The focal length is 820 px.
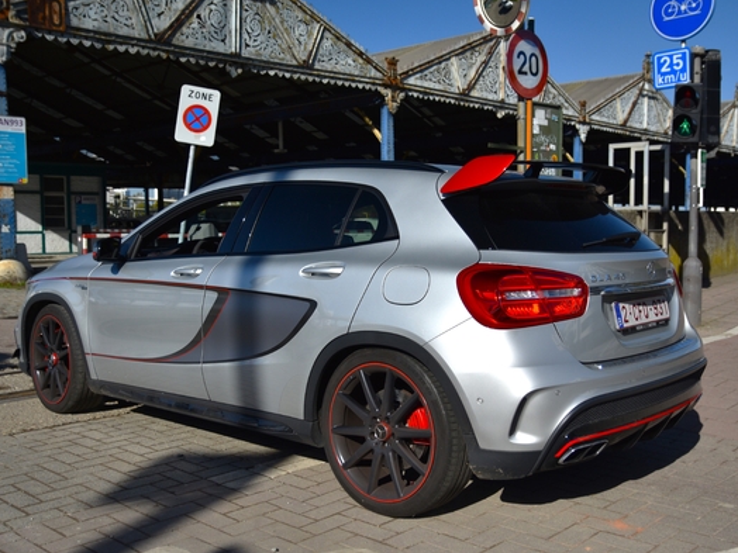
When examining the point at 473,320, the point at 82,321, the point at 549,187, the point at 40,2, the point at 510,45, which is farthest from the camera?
the point at 40,2

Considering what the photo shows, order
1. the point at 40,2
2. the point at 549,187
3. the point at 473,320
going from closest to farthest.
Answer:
the point at 473,320 < the point at 549,187 < the point at 40,2

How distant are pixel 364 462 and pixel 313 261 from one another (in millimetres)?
1044

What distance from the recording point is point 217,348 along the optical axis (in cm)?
454

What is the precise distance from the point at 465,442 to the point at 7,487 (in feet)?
8.01

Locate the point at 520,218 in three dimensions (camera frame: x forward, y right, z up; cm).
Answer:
(391, 72, 27)

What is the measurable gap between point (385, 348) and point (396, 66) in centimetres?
1634

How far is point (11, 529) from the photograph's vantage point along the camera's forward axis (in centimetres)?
370

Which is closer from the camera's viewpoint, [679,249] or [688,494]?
[688,494]

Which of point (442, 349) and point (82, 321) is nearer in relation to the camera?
point (442, 349)

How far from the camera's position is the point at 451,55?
20.3m

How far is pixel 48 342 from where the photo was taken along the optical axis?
5.84 m

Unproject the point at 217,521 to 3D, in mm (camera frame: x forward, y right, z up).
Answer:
(3833, -709, -1148)

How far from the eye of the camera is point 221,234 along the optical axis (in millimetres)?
4906

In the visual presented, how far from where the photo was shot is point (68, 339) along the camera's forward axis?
18.5ft

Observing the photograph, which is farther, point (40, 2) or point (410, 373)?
point (40, 2)

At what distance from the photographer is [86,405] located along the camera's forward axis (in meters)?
5.77

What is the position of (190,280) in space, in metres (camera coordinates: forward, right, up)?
(4.74, -1.03, -0.02)

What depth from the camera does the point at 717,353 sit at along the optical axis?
864cm

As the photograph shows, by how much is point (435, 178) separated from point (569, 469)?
191cm

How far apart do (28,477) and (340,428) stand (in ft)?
5.87

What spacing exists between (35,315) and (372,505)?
3.40 metres

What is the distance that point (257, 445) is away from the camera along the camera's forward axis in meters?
5.14
